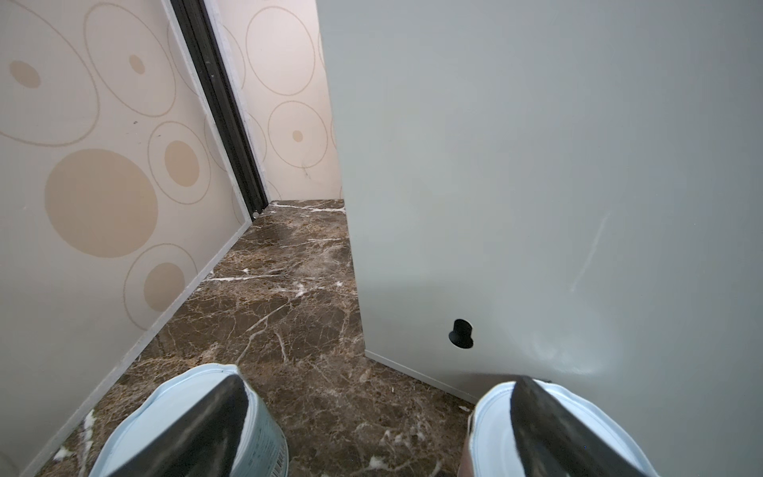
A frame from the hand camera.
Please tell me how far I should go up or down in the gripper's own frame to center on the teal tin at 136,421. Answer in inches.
2.2 inches down
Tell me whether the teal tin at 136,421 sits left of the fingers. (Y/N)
Y
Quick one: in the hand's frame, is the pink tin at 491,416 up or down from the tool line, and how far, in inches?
1.8 inches down
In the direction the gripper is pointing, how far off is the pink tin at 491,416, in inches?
About 0.7 inches
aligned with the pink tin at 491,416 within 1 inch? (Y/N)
N
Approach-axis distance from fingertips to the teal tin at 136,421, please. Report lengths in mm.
About 25 millimetres
